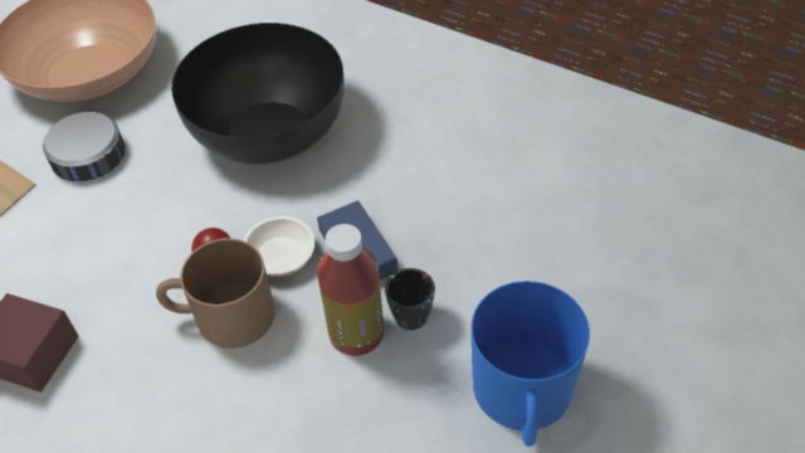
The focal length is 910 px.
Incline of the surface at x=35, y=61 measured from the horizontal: 35°
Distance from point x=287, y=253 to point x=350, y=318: 0.16 meters
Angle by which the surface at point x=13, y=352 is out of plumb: 90°
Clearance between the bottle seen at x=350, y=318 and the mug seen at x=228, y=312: 0.06 meters
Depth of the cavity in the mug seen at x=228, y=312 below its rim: 0.07 meters
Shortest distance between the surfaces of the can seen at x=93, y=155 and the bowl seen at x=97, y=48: 0.02 meters
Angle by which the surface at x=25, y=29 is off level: 57°
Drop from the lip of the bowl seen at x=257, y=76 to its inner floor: 0.08 meters
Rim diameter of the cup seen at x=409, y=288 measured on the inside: 0.04 meters
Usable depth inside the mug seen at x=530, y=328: 0.09 meters
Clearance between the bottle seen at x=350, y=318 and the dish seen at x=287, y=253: 0.06 meters
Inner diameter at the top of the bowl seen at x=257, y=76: 0.19 meters
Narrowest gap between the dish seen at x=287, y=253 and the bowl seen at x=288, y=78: 0.06 meters
